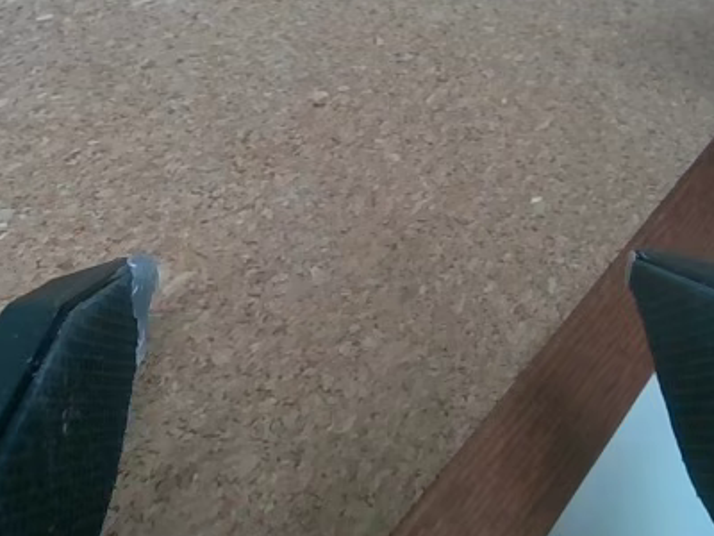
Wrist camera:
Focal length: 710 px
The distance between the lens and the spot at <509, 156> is 0.17 meters.
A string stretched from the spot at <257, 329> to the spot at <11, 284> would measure 0.05 meters.
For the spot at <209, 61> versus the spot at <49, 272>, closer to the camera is the spot at <49, 272>.
